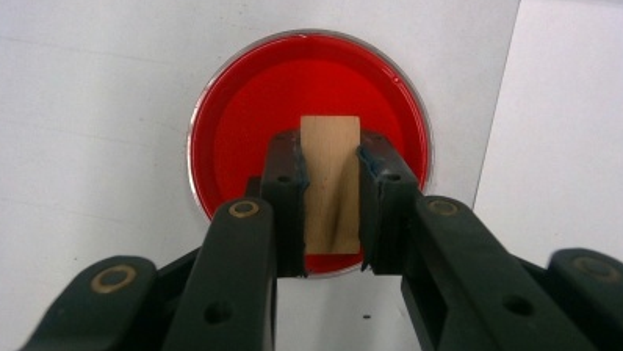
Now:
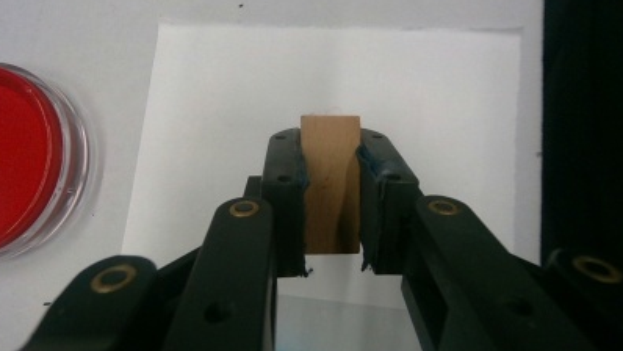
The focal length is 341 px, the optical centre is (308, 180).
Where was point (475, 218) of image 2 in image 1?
on the gripper
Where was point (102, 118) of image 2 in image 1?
[438, 111]
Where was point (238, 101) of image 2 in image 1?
[617, 109]
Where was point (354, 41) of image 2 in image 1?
out of view
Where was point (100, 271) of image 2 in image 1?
on the gripper
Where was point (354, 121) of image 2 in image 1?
moved
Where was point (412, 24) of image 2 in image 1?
out of view
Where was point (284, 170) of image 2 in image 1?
on the gripper
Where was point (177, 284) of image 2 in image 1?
on the gripper
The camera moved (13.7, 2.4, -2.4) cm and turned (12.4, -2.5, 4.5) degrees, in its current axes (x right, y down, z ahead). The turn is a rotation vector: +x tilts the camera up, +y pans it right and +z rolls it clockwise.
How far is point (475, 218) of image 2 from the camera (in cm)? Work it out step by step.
Match in image 1: it moves with the camera, so can't triangulate
Depth by eye ≈ 7.3 cm
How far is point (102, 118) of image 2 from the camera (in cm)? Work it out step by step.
Match in image 1: (438, 111)
Lens distortion: small
With the camera's turn undone = (438, 111) rotated by (-12.4, 2.5, -4.5) degrees = (449, 175)
Shift in x = 449 - 102 = 347 px
Pixels from centre = 449 - 308 = 141 px
Depth = (focal length * move right - pixels from centre * move ahead) / shift = (341 * 13.7 - 141 * (-2.4)) / 347 = (4671.7 - (-338.4)) / 347 = 5010.1 / 347 = 14.4 cm
